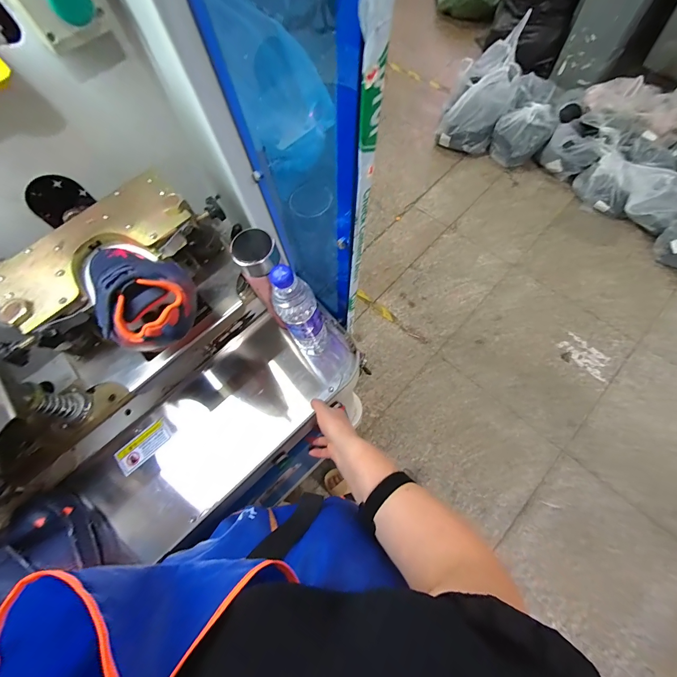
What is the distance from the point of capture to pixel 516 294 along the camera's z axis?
1.488 m

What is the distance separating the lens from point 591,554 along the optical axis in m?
1.112

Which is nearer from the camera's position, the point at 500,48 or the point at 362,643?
the point at 362,643

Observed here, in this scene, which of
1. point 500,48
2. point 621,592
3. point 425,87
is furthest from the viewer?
point 425,87

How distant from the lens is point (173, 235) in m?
0.450

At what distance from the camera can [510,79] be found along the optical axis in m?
1.646

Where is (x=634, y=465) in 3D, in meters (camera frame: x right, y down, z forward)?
(1.163, 0.499, 1.235)

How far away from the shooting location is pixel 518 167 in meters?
1.757

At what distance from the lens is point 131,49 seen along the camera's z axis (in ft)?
1.382

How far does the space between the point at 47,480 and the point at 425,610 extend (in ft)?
2.310

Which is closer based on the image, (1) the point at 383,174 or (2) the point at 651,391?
(2) the point at 651,391

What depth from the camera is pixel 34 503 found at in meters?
0.521

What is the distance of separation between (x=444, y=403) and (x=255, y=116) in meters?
1.193

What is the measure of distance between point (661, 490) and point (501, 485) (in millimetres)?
667

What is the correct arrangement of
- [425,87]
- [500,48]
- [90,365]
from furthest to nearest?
[425,87] > [500,48] > [90,365]

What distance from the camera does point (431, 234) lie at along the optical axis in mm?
1645

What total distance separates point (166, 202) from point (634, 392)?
5.864 feet

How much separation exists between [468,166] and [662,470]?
1.707 metres

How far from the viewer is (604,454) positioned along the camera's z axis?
1.231m

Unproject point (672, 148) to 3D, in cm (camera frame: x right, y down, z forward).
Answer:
(174.2, -98.9, 163.7)

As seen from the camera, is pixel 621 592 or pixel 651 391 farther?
pixel 651 391

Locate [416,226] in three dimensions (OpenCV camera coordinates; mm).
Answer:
(412, -594, 1667)

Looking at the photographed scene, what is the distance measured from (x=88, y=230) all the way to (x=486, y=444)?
137.5cm
